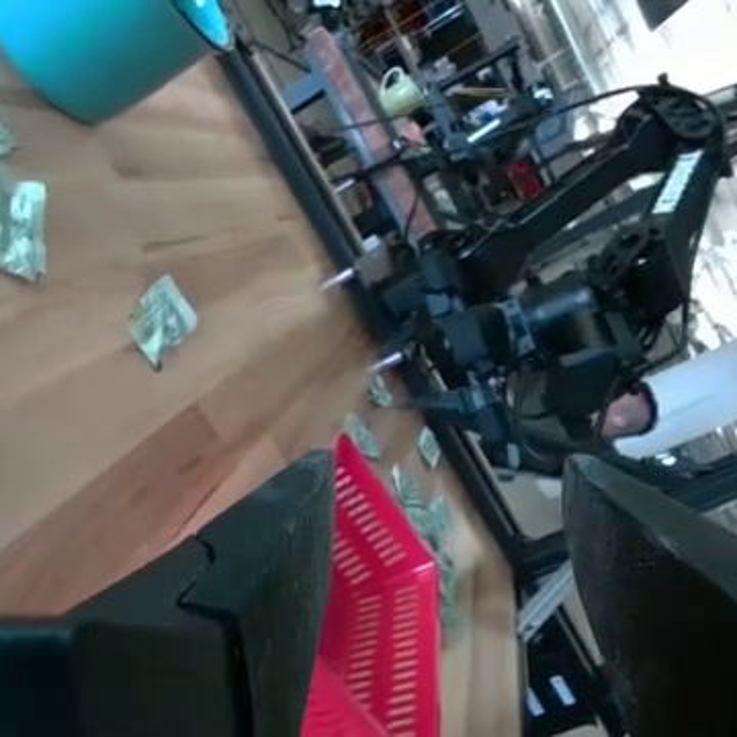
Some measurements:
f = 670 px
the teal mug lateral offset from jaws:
left by 0.174 m
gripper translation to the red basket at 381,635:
left by 0.020 m, down by 0.215 m, forward by 0.209 m
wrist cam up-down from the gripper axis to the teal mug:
up by 0.098 m
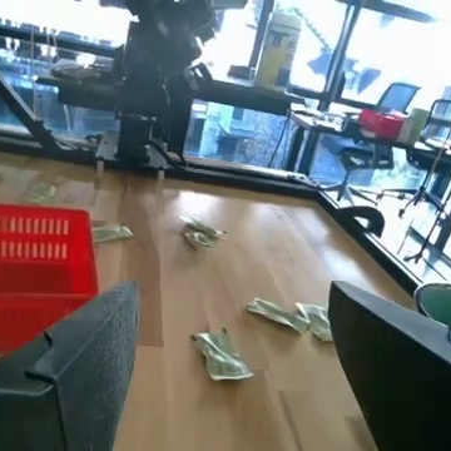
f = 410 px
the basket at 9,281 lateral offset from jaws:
left by 0.182 m
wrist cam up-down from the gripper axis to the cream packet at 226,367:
down by 0.165 m
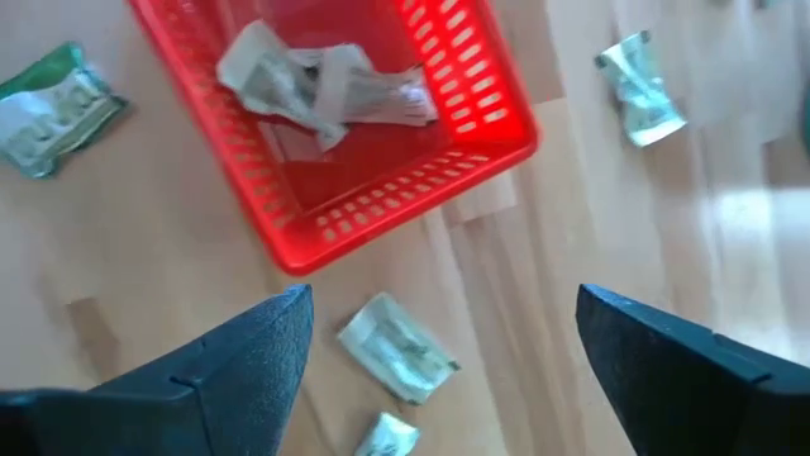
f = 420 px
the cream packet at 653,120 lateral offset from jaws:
right by 0.133 m
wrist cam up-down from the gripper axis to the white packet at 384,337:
down by 0.069 m
